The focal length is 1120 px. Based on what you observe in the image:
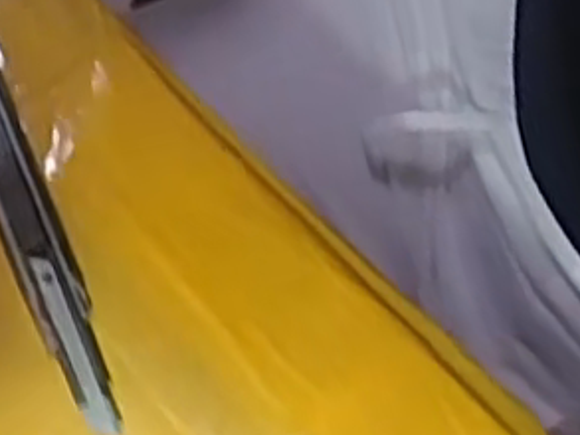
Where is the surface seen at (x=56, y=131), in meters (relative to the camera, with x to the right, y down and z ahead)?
(-0.074, -0.027, 0.350)

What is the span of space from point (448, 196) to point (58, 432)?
0.837ft

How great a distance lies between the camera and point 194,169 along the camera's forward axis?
359 millimetres

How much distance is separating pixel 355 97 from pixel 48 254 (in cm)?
22.3

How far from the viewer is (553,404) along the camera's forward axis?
519 millimetres

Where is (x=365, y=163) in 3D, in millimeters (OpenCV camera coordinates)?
(33, -25, 521)

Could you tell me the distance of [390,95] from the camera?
521mm

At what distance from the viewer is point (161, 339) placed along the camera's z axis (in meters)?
0.34

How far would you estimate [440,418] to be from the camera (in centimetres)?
35.5

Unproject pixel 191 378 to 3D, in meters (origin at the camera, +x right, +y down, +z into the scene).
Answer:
(-0.030, 0.048, 0.343)

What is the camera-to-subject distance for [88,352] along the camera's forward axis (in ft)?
1.09

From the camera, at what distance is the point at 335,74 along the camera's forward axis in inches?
20.71

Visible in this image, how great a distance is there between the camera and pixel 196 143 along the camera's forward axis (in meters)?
0.36

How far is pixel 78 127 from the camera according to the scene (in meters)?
0.35

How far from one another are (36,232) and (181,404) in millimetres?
67
